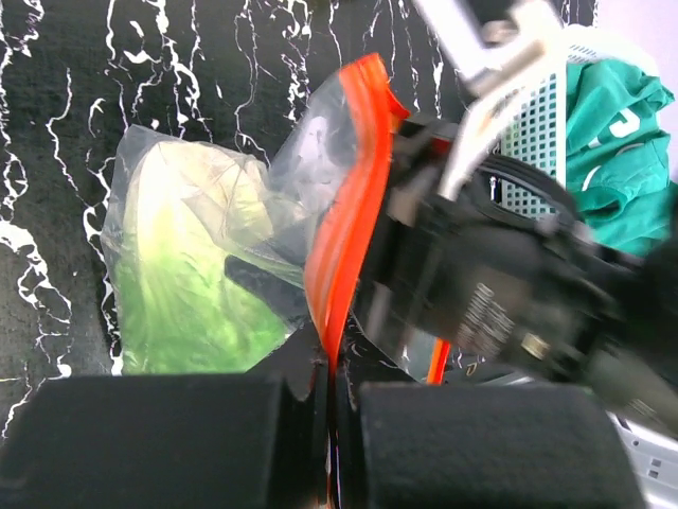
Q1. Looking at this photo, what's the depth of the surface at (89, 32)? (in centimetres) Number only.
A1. 28.3

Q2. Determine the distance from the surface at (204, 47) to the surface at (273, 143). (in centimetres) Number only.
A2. 9.1

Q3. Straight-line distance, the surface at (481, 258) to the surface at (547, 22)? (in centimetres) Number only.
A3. 7.1

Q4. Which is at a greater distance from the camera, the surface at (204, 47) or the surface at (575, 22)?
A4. surface at (575, 22)

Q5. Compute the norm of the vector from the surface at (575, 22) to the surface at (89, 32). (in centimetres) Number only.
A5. 68.9

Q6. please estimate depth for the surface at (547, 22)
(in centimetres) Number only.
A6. 10.8

